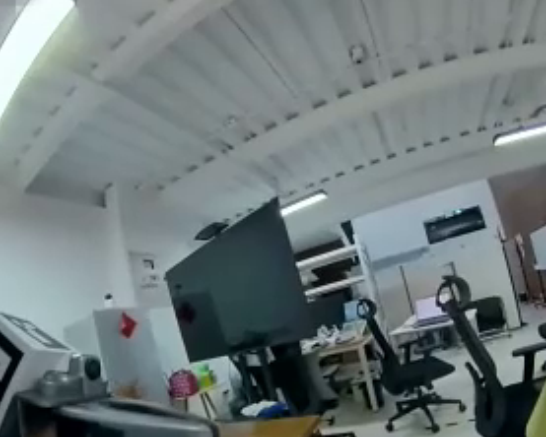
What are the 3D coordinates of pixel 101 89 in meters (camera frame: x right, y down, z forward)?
(-1.065, -0.834, 1.812)

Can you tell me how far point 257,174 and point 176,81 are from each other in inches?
64.35

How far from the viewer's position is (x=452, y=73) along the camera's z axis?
223.9 centimetres

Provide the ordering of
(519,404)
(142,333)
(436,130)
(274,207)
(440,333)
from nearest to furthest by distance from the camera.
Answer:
(519,404) → (274,207) → (142,333) → (436,130) → (440,333)

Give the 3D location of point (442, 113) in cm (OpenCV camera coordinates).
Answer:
(180.4, -126.5, 303.4)

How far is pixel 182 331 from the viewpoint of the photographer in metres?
2.06

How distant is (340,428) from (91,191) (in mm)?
3431

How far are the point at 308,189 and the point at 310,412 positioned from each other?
3250 mm

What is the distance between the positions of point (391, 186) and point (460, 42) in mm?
2318

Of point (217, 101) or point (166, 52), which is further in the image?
point (217, 101)

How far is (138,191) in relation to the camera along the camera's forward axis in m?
3.36

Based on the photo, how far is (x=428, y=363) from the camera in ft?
6.33

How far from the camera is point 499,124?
3306 millimetres

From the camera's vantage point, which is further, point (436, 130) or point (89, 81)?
point (436, 130)

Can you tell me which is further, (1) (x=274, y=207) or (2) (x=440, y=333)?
(2) (x=440, y=333)

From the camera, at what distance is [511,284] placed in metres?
3.79

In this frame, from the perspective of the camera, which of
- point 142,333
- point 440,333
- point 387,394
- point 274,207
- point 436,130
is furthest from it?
point 440,333

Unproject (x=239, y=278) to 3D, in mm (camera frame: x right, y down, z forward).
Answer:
(-190, 324, 1637)

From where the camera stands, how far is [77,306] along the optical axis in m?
2.42

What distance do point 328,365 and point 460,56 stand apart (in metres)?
3.98

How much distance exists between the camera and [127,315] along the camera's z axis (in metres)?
2.17

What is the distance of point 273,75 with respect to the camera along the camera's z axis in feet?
7.59

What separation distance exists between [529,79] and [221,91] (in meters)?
3.01
